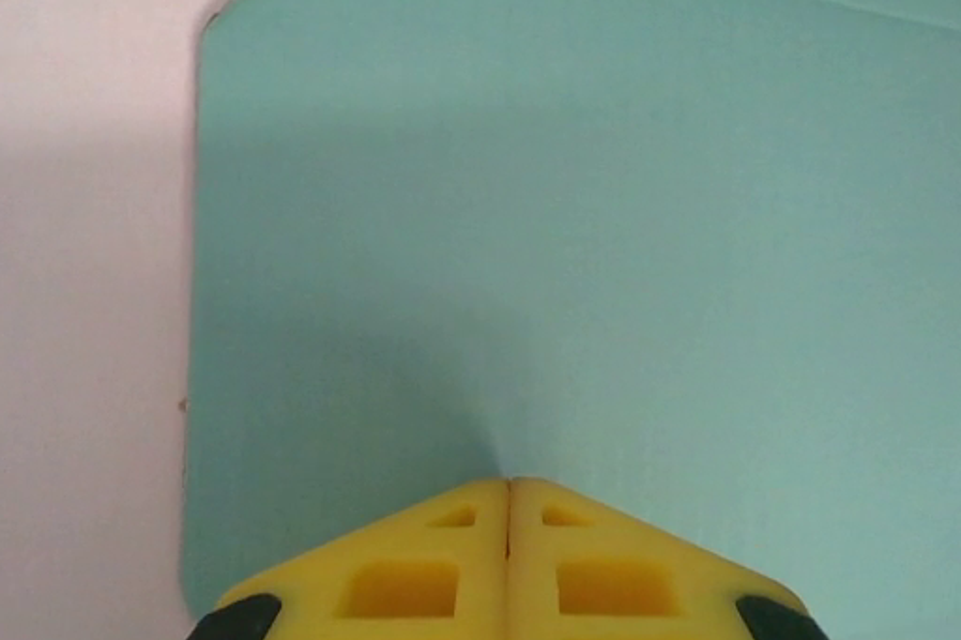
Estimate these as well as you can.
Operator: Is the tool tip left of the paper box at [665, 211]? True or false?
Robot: true
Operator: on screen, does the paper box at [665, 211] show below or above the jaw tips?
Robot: In the image, the paper box at [665, 211] is above the jaw tips.
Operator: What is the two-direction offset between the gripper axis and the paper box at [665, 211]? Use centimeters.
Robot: It's 2.1 cm to the right and 2.9 cm up in the gripper's frame.
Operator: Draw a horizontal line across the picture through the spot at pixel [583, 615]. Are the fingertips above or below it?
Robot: The fingertips appear above the spot at pixel [583, 615] in the picture.
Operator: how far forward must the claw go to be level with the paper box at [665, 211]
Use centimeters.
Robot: 3.2 cm along the approach axis.
